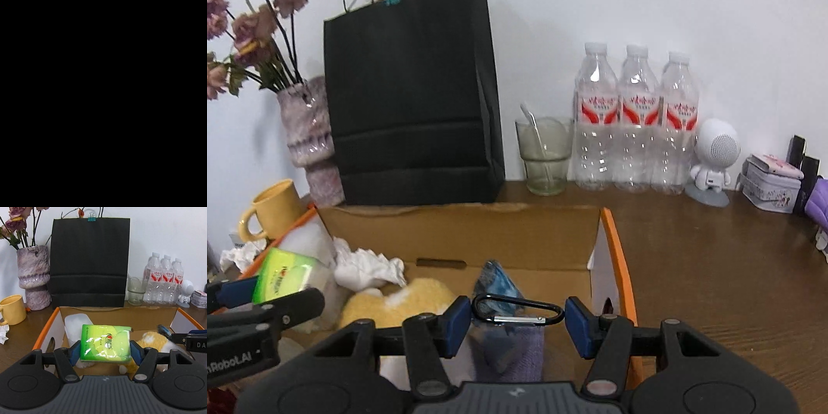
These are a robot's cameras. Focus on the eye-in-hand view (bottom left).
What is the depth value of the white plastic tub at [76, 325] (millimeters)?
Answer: about 190 mm
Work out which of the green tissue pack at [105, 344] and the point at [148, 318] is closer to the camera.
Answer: the green tissue pack at [105, 344]
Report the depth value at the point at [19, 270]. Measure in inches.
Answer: about 13.0 in
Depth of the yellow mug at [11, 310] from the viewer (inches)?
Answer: about 11.6 in
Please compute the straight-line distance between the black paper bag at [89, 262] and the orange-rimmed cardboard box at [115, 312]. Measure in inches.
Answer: about 7.2 in
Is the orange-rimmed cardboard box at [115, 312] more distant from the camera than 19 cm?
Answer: yes
